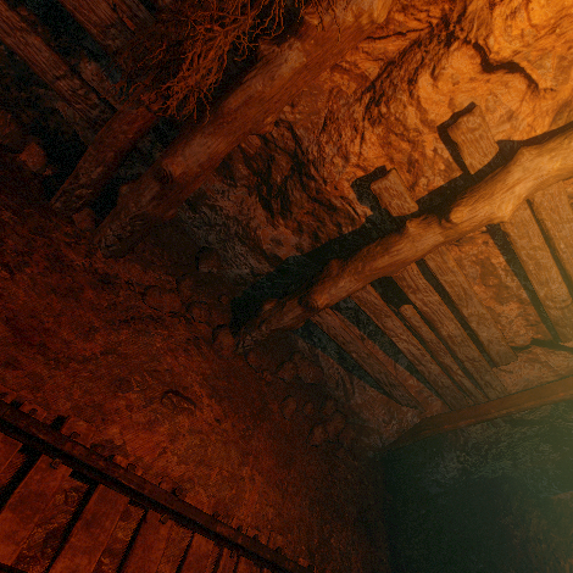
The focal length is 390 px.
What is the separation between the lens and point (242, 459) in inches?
138

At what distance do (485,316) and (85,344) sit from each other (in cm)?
369

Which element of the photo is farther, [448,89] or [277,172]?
[277,172]

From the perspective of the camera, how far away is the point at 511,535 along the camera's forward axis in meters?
5.99

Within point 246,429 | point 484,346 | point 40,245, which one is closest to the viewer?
point 40,245

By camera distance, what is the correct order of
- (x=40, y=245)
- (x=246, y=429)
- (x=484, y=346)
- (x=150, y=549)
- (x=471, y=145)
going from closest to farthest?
(x=150, y=549) < (x=471, y=145) < (x=40, y=245) < (x=246, y=429) < (x=484, y=346)

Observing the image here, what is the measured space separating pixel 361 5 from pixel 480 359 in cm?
355

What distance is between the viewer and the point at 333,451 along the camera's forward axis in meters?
4.73

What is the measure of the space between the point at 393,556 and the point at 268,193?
4.97 meters

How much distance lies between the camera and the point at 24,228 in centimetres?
321

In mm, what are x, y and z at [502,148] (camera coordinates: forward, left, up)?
(2967, -1655, 1036)

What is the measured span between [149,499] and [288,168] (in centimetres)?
299

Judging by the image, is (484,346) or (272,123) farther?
(484,346)

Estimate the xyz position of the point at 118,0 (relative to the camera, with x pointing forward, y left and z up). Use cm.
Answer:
(279, 105, 180)

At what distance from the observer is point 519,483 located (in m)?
6.93

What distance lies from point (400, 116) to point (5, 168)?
10.2 feet

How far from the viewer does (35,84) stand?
13.0 ft

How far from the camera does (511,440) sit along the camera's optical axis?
5.48 meters

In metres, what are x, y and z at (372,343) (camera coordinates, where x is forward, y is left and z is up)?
(4.85, -1.11, -0.74)

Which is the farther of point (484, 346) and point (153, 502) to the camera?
point (484, 346)

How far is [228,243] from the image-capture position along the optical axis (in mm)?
4551

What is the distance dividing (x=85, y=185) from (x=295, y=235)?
1.91 meters

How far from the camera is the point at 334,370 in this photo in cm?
516
